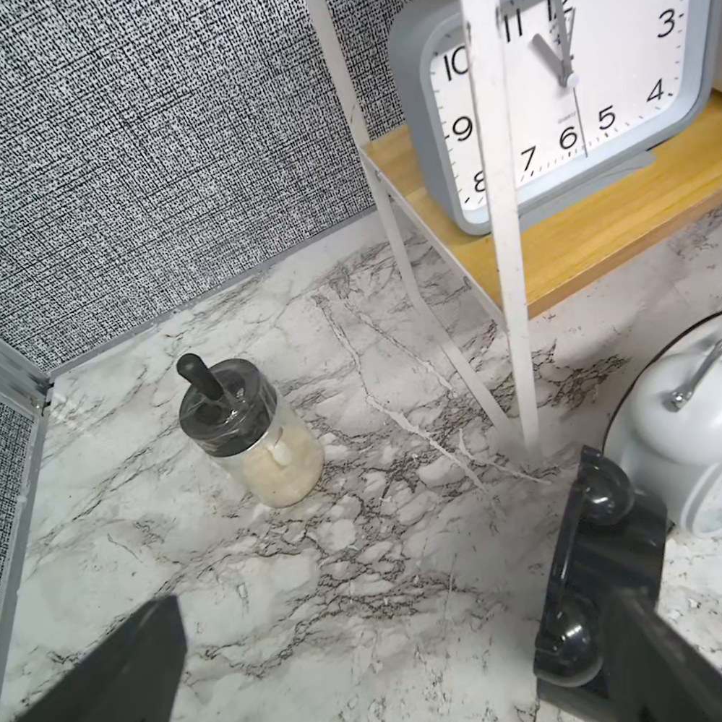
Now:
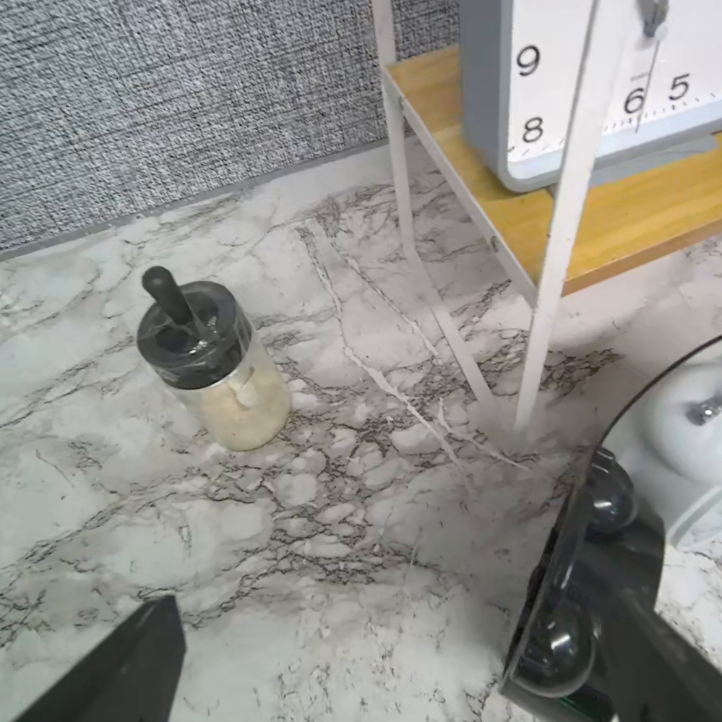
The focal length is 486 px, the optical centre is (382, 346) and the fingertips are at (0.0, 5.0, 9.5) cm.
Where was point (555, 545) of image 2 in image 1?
[558, 544]
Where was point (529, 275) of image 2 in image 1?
[497, 305]
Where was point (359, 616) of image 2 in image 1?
[407, 646]
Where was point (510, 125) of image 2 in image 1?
[458, 183]
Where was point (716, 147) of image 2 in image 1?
[654, 160]
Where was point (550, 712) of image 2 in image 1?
[589, 709]
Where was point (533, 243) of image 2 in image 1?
[495, 277]
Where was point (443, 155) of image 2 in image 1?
[416, 214]
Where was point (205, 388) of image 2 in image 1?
[242, 453]
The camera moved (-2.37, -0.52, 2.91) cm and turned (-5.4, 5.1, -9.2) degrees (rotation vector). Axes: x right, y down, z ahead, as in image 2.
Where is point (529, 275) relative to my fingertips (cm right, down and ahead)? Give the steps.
Match in image 1: (497, 305)
Lens distortion: small
With the camera's turn undone = (497, 305) rotated by (5.4, -5.1, 9.2) degrees = (462, 275)
Disparity in x = 462 - 529 = -67 px
Pixels from centre = 462 - 382 = 80 px
Depth = (focal length · move right - pixels from centre · move ahead) / disparity = (486 · (-2.37) - 80 · 2.91) / (-67) = (-1151.82 - 232.8) / (-67) = -1384.62 / (-67) = 20.7 cm
Right of the camera ≈ 6.2 cm
Down from the camera ≈ -2.8 cm
From the fingertips = (right, down, depth) - fingertips = (6.2, -2.8, 20.7) - (0.0, 5.0, 9.5) = (6.2, -7.8, 11.2) cm
Is that point where the fingertips would close? no
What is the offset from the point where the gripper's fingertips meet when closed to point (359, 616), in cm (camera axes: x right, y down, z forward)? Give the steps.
Match in image 1: (407, 646)
Lens distortion: small, but non-square pixels can throw off triangulation
Depth by eye ≈ 28.8 cm
Right of the camera ≈ -1.4 cm
Down from the camera ≈ 15.0 cm
From the fingertips = (right, down, depth) - fingertips = (-1.4, 15.0, 28.8) - (0.0, 5.0, 9.5) = (-1.4, 10.0, 19.3) cm
Is that point where the fingertips would close? no
